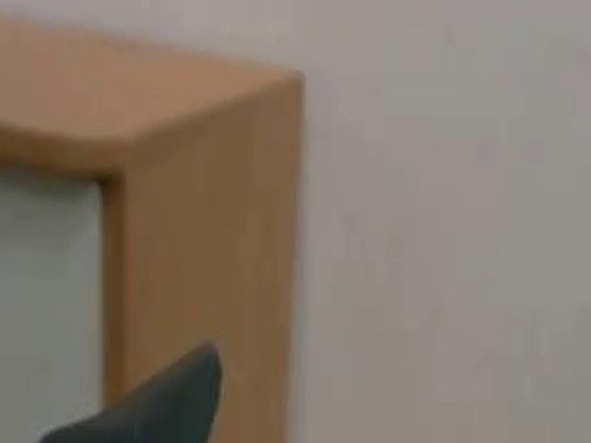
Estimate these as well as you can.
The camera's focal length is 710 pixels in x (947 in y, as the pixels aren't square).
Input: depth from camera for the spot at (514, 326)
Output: 25.7 inches.
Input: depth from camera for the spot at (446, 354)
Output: 26.5 inches.
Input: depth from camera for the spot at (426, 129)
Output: 25.4 inches.
